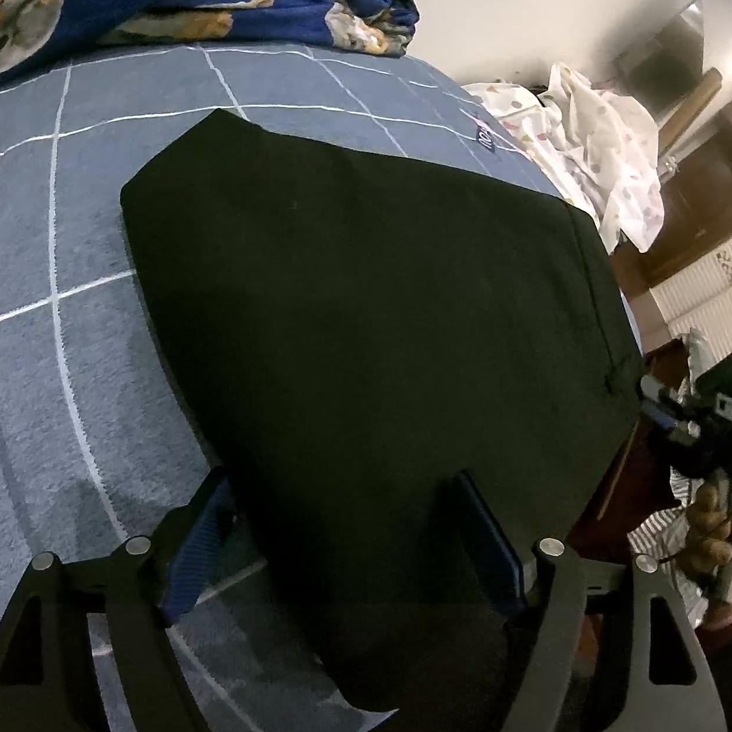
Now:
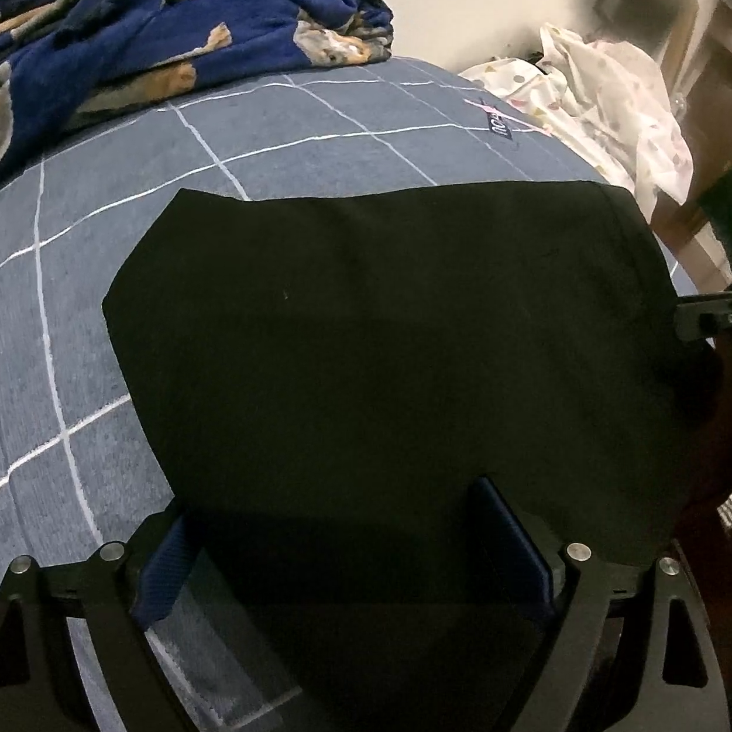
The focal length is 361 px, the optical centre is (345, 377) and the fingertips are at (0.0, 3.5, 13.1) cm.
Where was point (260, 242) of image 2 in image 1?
[276, 173]
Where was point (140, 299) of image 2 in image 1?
[162, 193]
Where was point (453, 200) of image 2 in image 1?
[442, 178]
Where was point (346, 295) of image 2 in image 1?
[338, 229]
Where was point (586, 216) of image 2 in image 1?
[552, 226]
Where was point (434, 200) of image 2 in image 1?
[425, 173]
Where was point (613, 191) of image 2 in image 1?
[578, 212]
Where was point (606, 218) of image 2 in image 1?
[569, 233]
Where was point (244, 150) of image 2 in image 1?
[261, 101]
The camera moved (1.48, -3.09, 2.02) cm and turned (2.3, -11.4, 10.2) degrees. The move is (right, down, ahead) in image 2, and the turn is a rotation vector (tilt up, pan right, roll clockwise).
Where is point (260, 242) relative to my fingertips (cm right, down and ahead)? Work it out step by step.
Match in image 1: (276, 173)
Lens distortion: too large to triangulate
Depth ≈ 12.9 cm
Right of the camera ≈ -3.2 cm
Down from the camera ≈ -5.2 cm
Offset = (right, down, depth) - fingertips = (-3.2, -5.2, 12.9) - (0.0, 3.5, 13.1) = (-3.2, -8.7, -0.2) cm
Between the fingers? no
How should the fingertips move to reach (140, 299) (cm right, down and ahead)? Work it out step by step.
Match in image 1: (162, 193)
Lens distortion: too large to triangulate
Depth ≈ 11.7 cm
Right of the camera ≈ -7.6 cm
Down from the camera ≈ -2.9 cm
Offset = (right, down, depth) - fingertips = (-7.6, -2.9, 11.7) - (0.0, 3.5, 13.1) = (-7.6, -6.4, -1.4) cm
Between the fingers? no
